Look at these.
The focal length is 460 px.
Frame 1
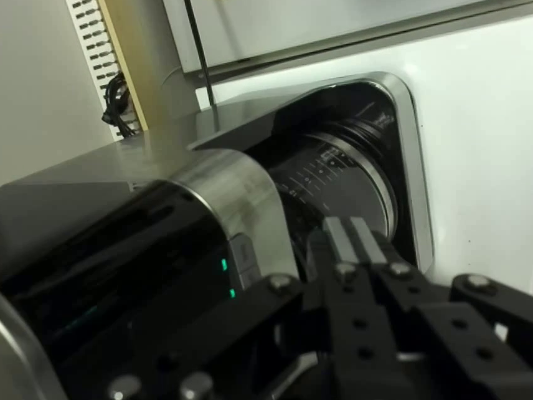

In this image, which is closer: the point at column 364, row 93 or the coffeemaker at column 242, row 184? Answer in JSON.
{"result": "coffeemaker at column 242, row 184"}
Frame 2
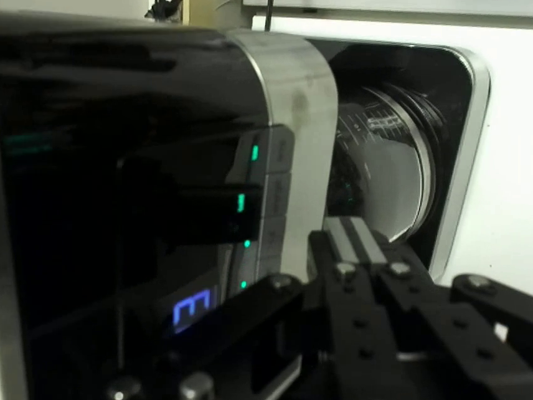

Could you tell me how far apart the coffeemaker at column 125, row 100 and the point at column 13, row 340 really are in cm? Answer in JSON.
{"result_cm": 6.2}
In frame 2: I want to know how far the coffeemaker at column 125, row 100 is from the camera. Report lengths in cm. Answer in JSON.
{"result_cm": 11.3}
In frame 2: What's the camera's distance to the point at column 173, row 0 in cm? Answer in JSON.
{"result_cm": 58.7}
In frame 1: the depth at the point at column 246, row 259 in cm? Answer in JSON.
{"result_cm": 20.0}
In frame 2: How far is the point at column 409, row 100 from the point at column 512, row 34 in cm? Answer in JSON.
{"result_cm": 9.1}
